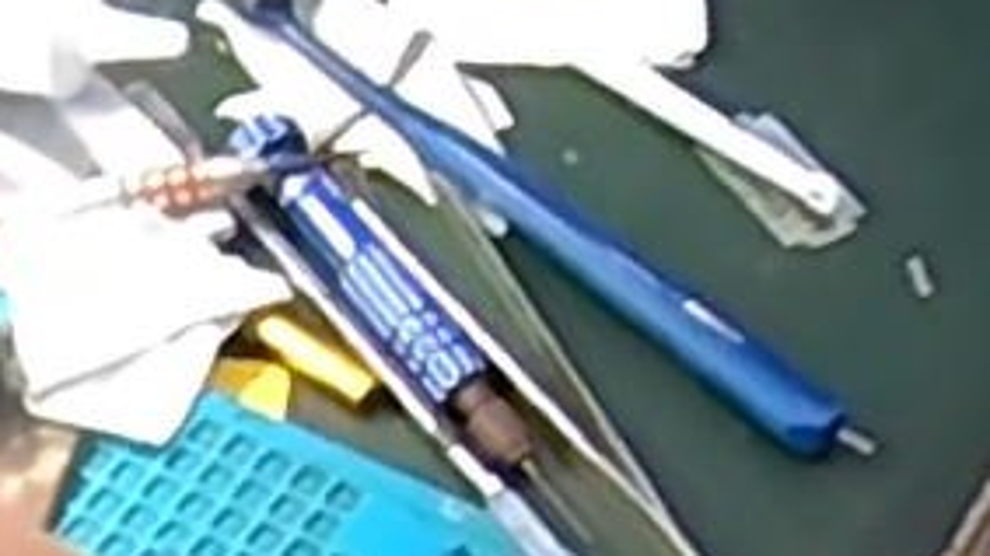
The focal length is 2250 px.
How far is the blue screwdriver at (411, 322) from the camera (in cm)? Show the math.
Opposite edges: (230, 140), (584, 555)
Real size across the line of sight: about 11.3 cm
Apparent size = sqrt((584 - 230)^2 + (555 - 140)^2) = 545 px
Depth = focal length * real size / apparent size = 2250 * 11.3 / 545 = 46.7 cm
